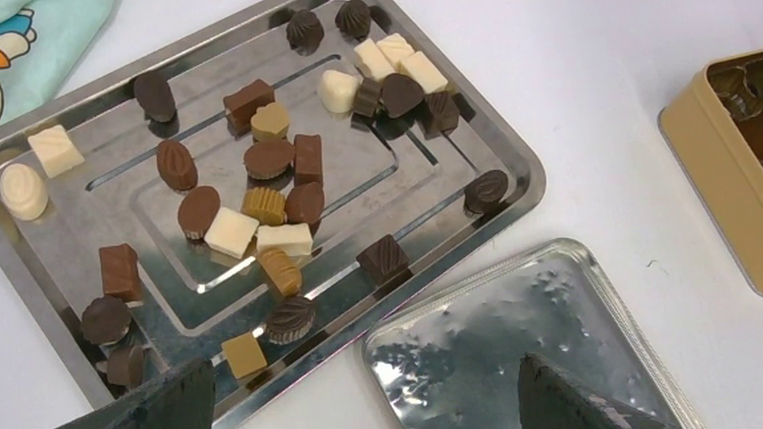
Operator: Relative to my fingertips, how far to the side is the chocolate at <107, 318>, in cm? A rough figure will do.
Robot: left by 16 cm
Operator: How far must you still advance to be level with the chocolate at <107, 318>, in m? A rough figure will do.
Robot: 0.13 m
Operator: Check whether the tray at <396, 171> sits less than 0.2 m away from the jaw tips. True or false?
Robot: false
